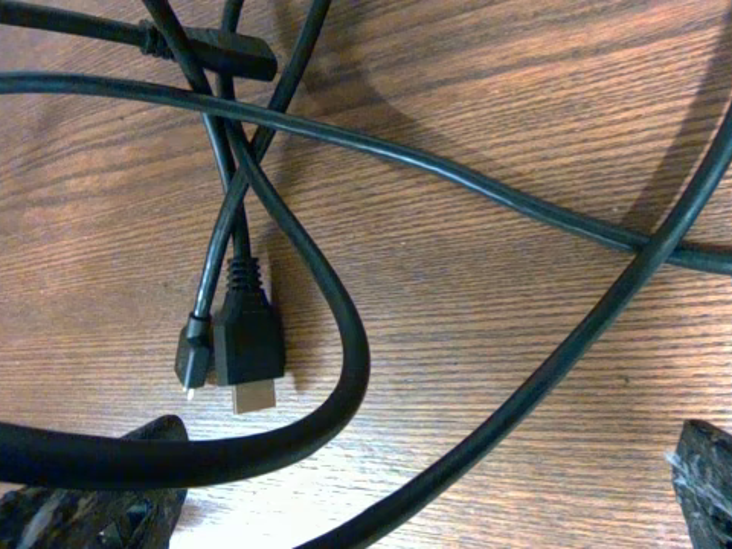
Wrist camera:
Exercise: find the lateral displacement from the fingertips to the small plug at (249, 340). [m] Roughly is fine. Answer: 0.06 m to the left
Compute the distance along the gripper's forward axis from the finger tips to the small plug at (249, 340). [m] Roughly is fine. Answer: 0.07 m
